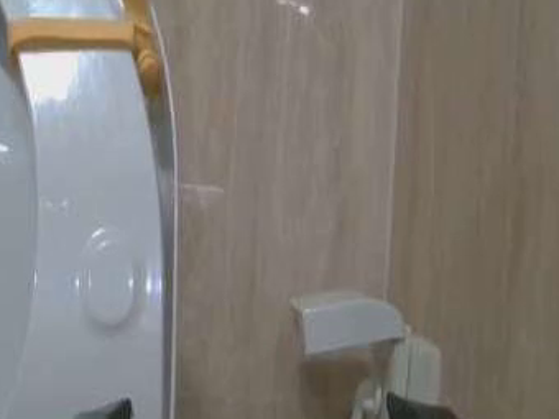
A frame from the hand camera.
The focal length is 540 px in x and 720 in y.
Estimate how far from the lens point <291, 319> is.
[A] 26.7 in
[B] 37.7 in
A
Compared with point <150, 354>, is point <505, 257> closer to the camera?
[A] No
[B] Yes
A
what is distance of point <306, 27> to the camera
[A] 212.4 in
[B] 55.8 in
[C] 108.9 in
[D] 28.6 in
D
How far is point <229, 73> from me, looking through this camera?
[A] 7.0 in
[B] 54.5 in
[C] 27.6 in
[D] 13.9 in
C
